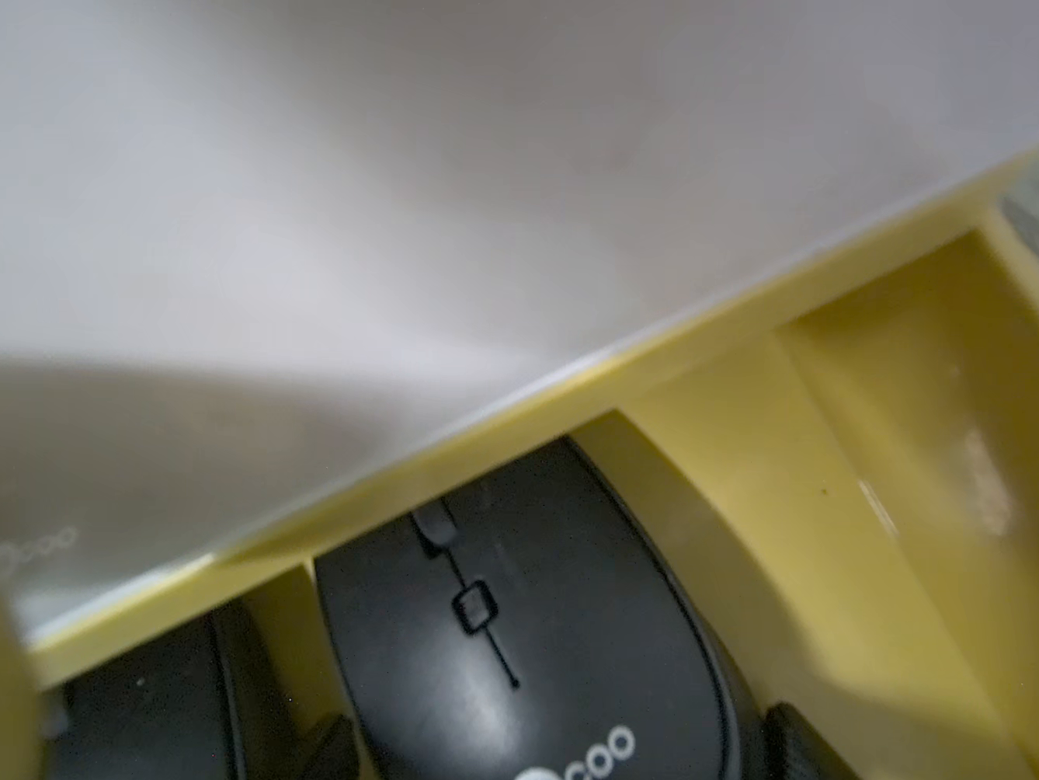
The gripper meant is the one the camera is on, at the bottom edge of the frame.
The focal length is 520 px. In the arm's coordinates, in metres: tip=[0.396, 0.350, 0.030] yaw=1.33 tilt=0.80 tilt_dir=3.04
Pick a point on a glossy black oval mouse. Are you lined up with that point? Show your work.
Glossy black oval mouse: at (557, 710)
Where the gripper would land if lowered vertically: (549, 750)
Gap right in the picture: about 0.003 m
Gap up in the picture: about 0.008 m
Picture right, in the arm's axes = (cos(yaw), sin(yaw)) = (cos(1.33), sin(1.33)) = (0.238, 0.971)
Picture up, in the arm's axes = (-sin(yaw), cos(yaw)) = (-0.971, 0.238)
Move = gap right * picture right + gap up * picture up = 0.003 * (0.238, 0.971) + 0.008 * (-0.971, 0.238) = (-0.007, 0.005) m
Target = tip + move = (0.396, 0.350) + (-0.007, 0.005) = (0.389, 0.355) m
Distance to move = sqrt((-0.007)^2 + 0.005^2) = 0.009 m
Lined up (within 0.02 m)? 0.009 < 0.02, so yes
